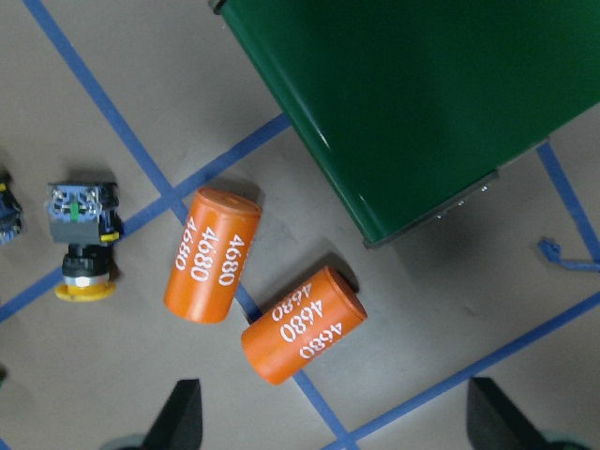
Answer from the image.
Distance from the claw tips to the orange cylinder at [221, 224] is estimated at 0.14 meters.
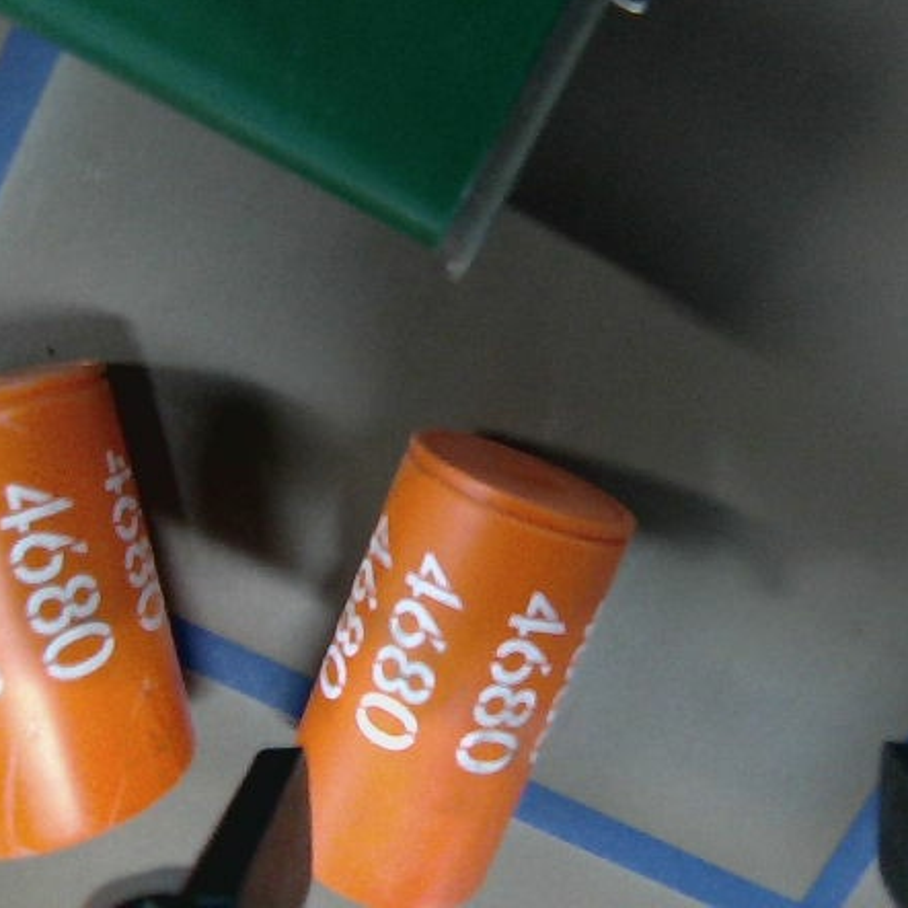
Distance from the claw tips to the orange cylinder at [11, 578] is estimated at 0.10 meters.
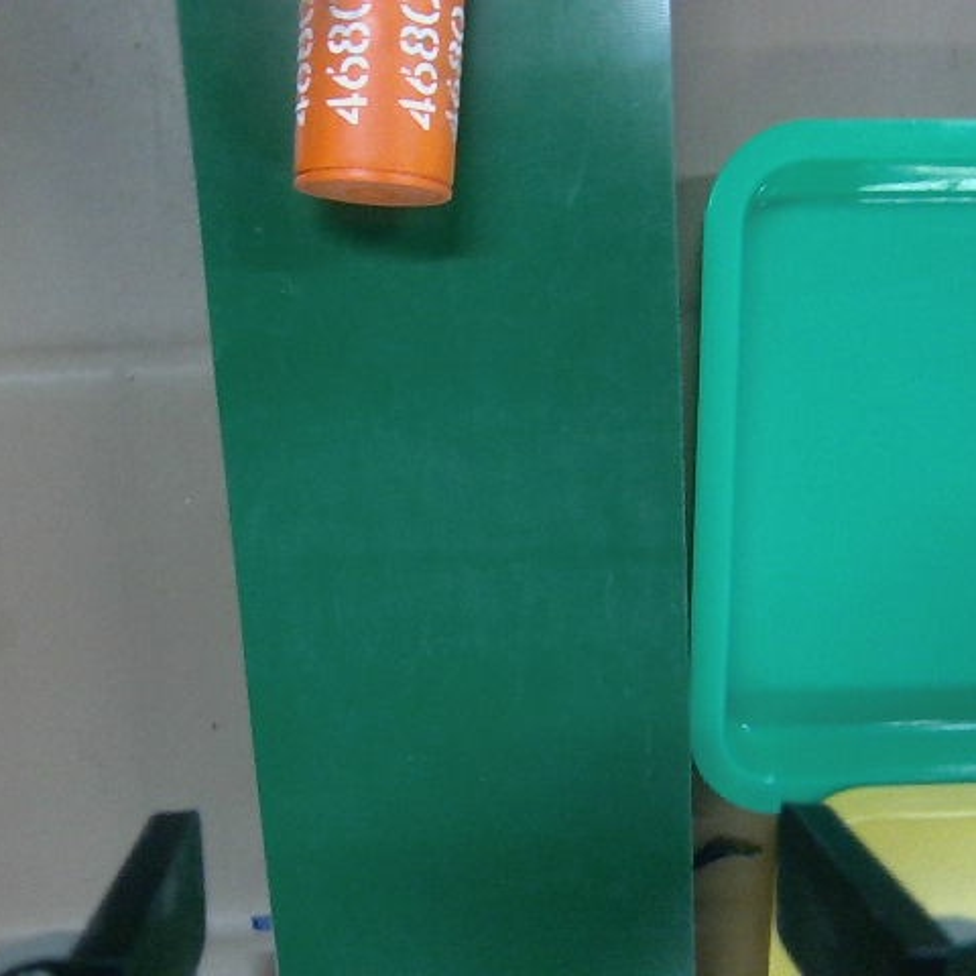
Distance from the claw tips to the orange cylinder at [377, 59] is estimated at 0.19 meters.
